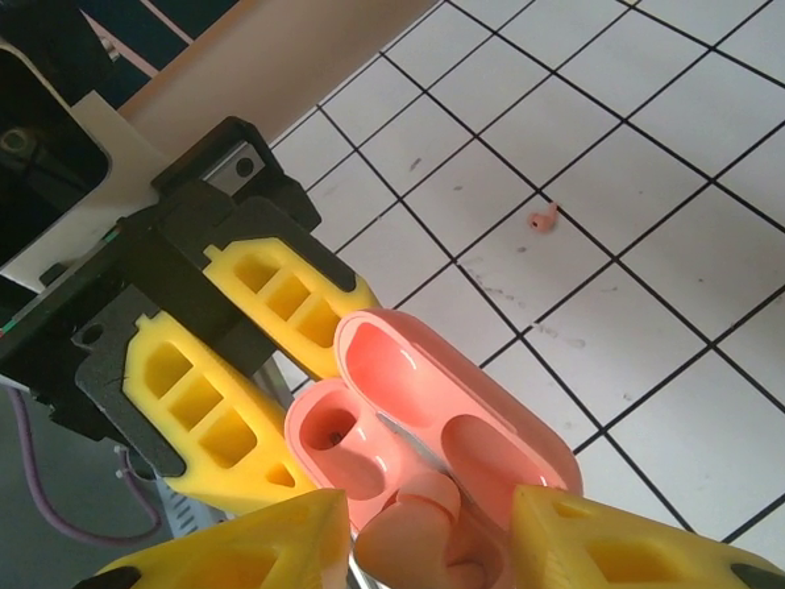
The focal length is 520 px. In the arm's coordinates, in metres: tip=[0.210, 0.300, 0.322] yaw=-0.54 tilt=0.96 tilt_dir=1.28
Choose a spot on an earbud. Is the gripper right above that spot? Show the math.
Earbud: pixel (402, 546)
Where the gripper would land: (436, 515)
Offset right in the image ≈ -0.006 m
Offset up in the image ≈ -0.005 m
Image right, in the arm's axes = (cos(yaw), sin(yaw)) = (cos(-0.54), sin(-0.54)) = (0.858, -0.514)
Image up, in the arm's axes = (-sin(yaw), cos(yaw)) = (0.514, 0.858)
Move = offset right * image right + offset up * image up = -0.006 * (0.858, -0.514) + (-0.005) * (0.514, 0.858) = (-0.008, -0.001) m
Goal = tip + move = (0.210, 0.300) + (-0.008, -0.001) = (0.202, 0.299) m
Length of the move = sqrt((-0.008)^2 + (-0.001)^2) = 0.008 m
Lined up (within 0.02 m)? 0.008 < 0.02, so yes
